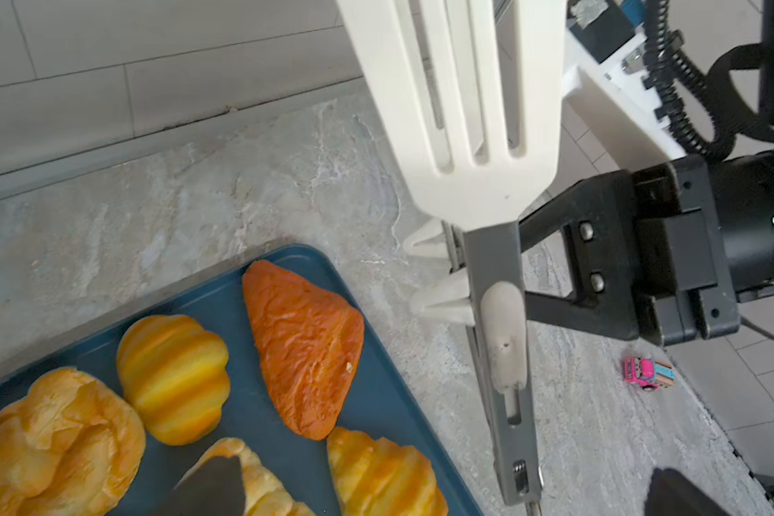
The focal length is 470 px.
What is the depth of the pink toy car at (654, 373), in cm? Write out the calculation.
Real span ≈ 6.1 cm
Endpoints: (623, 371), (676, 376)
Span in the image = sqrt((676 - 623)^2 + (376 - 371)^2) = 53 px
Depth = focal length * real span / span in the image = 470 * 6.1 / 53 = 54.1 cm
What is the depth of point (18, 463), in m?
0.270
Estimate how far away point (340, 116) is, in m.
0.563
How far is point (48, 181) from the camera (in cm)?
39.7
